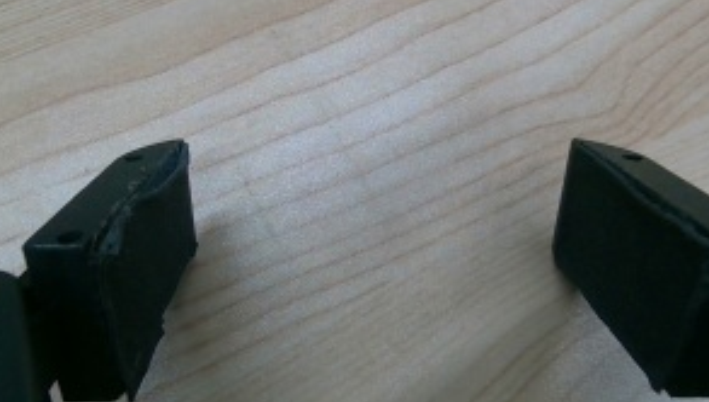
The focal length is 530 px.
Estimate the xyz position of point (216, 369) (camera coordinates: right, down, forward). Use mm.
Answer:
(-25, 31, 96)

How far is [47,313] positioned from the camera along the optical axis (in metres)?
0.064

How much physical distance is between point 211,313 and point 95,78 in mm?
63

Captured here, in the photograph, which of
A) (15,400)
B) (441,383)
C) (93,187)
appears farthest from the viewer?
(441,383)

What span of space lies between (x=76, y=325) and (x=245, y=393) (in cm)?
3.8

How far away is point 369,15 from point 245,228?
6.2cm

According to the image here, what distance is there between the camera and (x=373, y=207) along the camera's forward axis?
10.9 cm

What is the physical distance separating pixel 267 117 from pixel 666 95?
92mm

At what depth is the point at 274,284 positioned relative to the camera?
0.335 feet

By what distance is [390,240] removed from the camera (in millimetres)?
106

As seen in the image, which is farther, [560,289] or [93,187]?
[560,289]

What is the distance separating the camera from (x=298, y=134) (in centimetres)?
11.5

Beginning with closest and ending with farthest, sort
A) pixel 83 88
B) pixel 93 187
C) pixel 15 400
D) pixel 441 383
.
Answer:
pixel 15 400
pixel 93 187
pixel 441 383
pixel 83 88

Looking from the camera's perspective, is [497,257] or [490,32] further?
[490,32]

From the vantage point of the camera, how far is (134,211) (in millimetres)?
71

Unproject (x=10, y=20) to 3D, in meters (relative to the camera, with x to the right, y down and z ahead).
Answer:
(-0.085, -0.044, 0.125)

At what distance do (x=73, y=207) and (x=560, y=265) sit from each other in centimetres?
8.6

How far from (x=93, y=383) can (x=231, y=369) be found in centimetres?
3.0

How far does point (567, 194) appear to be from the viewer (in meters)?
0.091

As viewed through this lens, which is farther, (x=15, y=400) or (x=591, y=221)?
(x=591, y=221)

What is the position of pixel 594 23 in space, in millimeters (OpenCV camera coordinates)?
(60, -44, 131)

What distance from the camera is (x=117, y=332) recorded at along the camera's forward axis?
2.61 inches

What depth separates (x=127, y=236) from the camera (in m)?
0.068
